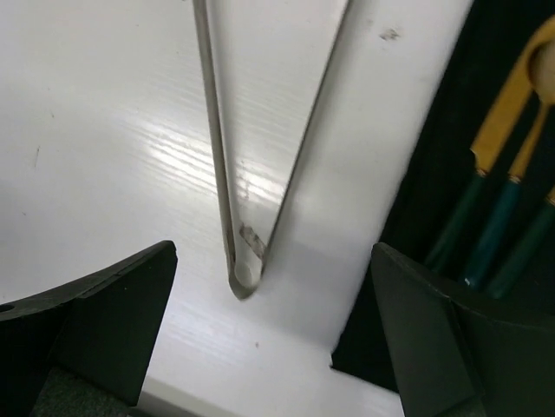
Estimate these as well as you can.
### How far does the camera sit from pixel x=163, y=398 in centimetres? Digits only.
24.8

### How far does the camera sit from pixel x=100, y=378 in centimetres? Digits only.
9.1

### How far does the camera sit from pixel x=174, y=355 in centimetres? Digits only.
24.6

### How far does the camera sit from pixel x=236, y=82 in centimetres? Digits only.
23.4

